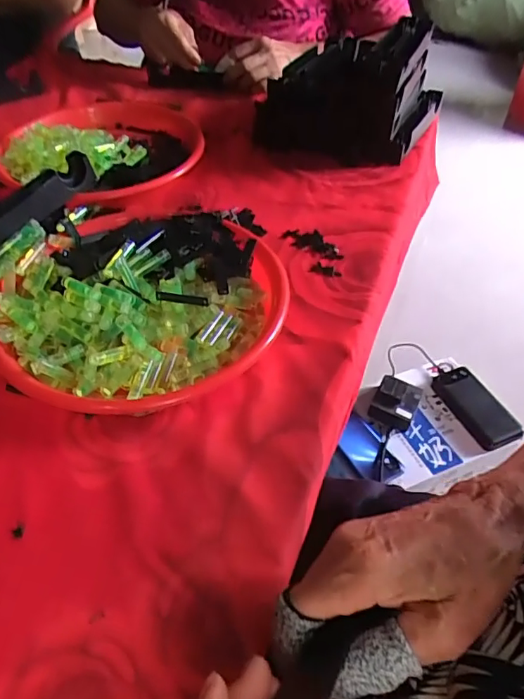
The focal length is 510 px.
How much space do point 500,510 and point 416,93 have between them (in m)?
0.663

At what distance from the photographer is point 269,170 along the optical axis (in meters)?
0.640

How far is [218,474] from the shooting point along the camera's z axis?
360 millimetres

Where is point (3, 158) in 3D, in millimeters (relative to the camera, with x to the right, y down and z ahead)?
(-307, -228, 604)

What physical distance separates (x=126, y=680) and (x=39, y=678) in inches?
1.85

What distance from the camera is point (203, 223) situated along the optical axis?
0.503 m

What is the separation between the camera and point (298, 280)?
1.654ft

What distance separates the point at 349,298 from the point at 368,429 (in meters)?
0.424

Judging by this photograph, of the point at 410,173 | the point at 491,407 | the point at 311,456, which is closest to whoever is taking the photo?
the point at 311,456

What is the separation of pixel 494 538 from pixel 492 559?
0.012 meters

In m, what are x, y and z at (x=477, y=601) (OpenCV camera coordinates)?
(0.096, 0.112, 0.232)

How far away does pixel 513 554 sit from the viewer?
0.245 m

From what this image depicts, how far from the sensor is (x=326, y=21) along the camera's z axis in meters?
0.859

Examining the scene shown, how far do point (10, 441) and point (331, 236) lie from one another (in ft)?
1.194

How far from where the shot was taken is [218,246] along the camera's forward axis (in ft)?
1.628

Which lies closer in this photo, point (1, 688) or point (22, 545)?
point (1, 688)

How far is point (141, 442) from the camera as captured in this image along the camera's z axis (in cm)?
37.7

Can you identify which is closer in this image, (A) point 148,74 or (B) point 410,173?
(B) point 410,173

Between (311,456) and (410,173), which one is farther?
(410,173)

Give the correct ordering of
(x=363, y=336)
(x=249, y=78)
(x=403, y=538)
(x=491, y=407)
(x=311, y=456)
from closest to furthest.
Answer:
(x=403, y=538)
(x=311, y=456)
(x=363, y=336)
(x=249, y=78)
(x=491, y=407)

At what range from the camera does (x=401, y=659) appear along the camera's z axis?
8.73 inches

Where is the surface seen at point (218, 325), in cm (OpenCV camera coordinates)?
(-3.9, -2.1, 45.2)

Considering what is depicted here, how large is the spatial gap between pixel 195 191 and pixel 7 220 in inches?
8.24
